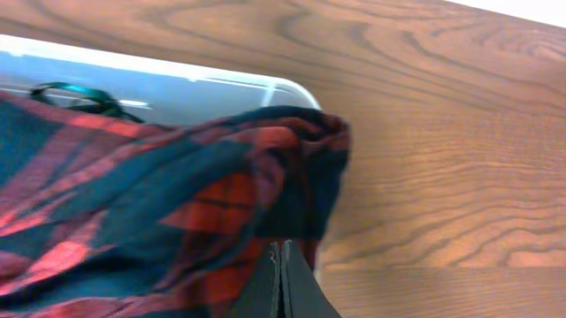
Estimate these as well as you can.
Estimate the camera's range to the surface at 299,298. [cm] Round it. Looks like 6cm.
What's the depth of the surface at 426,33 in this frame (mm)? Somewhere near 374mm.
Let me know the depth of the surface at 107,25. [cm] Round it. I'd say 28cm.
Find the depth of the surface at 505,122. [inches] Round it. Roughly 15in.
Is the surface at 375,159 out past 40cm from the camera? no
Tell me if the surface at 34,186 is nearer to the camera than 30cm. yes
